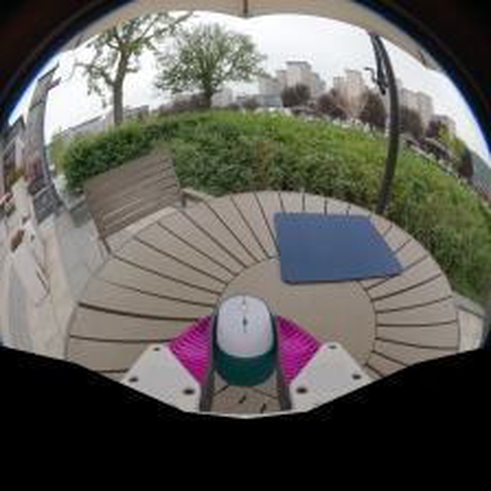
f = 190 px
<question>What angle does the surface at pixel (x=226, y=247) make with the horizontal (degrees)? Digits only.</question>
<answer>0</answer>
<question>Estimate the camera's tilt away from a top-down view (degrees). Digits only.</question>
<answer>51</answer>
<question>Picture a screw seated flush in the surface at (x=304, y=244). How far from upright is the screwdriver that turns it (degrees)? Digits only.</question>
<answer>1</answer>
